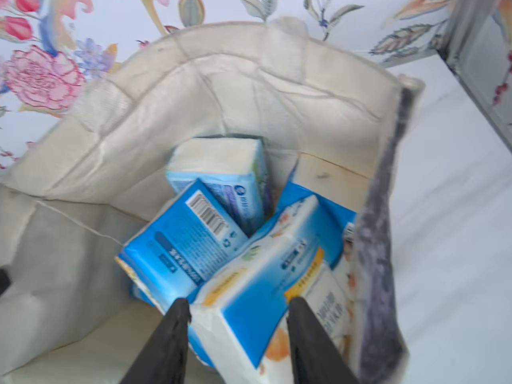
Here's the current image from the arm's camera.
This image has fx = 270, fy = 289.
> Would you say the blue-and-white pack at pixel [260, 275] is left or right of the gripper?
Looks like right.
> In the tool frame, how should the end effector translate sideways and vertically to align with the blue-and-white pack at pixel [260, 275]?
It's 0.6 inches to the right and 2.3 inches down.
